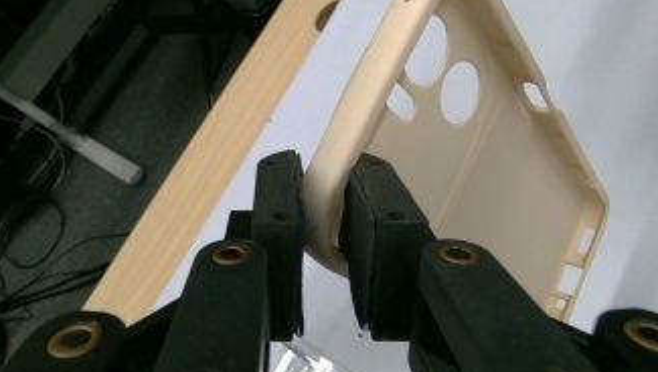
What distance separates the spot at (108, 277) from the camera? 0.424 metres
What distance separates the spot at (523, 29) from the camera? 0.358 metres
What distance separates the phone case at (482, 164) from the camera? 0.177 metres
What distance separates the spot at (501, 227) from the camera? 0.193 metres
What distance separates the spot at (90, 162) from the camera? 1.505 metres
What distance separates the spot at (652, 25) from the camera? 0.322 metres
